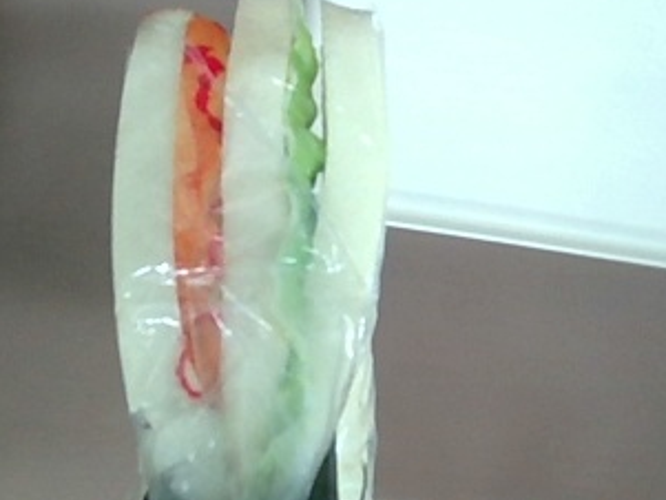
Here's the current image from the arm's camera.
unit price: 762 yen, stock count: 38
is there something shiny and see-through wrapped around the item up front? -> yes, it's covered in clear plastic wrap.
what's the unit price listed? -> 762 yen
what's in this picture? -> a toy-looking sandwich with white bread and orange and green fillings, wrapped in clear plastic, is held up in front of a brownish surface and a bright white area.
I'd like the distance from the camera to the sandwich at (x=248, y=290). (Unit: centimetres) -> 12.8 cm.
